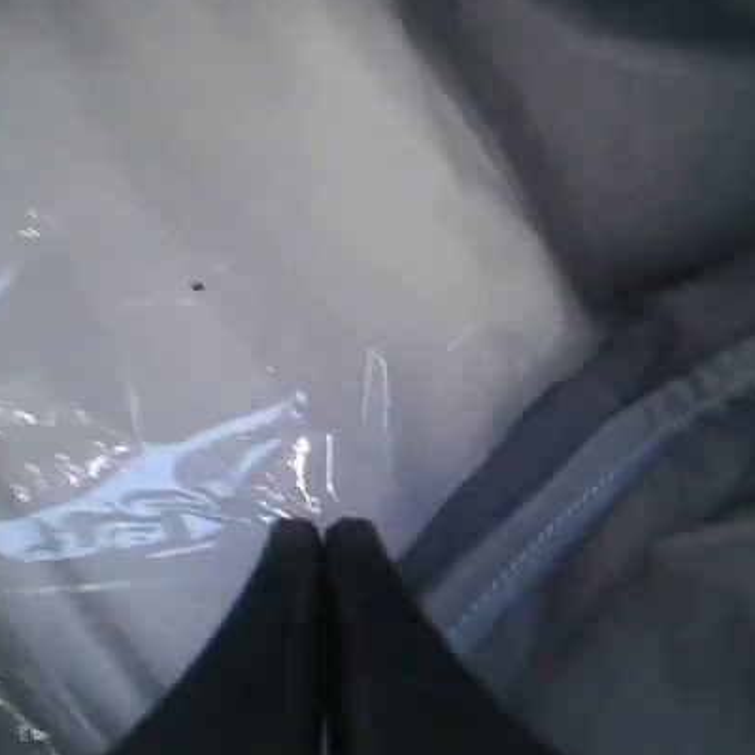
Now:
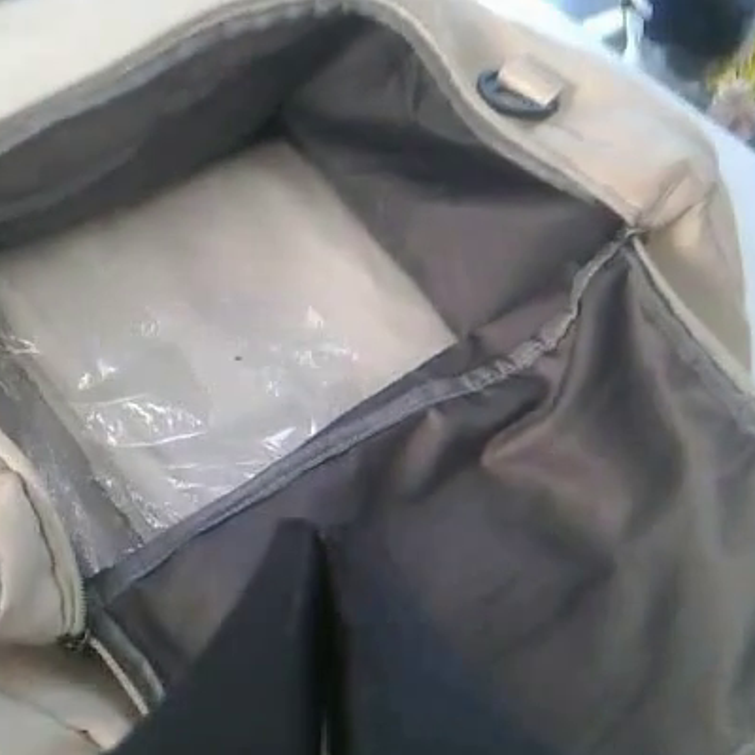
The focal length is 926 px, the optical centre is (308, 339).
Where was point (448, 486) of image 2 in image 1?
[627, 616]
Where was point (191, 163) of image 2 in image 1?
out of view
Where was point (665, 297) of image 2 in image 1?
out of view
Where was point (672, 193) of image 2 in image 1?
out of view
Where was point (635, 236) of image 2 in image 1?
out of view
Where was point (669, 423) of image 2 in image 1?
out of view
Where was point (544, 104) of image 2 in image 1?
out of view
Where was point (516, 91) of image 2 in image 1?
out of view
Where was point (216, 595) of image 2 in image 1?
out of view
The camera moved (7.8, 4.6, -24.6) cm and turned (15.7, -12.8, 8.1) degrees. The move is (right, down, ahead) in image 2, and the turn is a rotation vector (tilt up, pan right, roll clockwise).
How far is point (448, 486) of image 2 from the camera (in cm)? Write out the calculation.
Match in image 1: (627, 616)
Lens distortion: small
Corrected for the turn = (627, 616) rotated by (-15.7, 12.8, -8.1) degrees = (1018, 904)
Disparity in x = 1018 - 448 = 570 px
Pixels from centre = 1018 - 308 = 710 px
Depth = (focal length · move right - pixels from centre · move ahead) / disparity = (926 · 7.8 - 710 · (-24.6)) / 570 = (7222.8 - (-17466)) / 570 = 24688.8 / 570 = 43.3 cm
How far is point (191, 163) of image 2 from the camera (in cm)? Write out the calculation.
Match in image 1: out of view, so can't triangulate
Depth by eye ≈ 56.0 cm
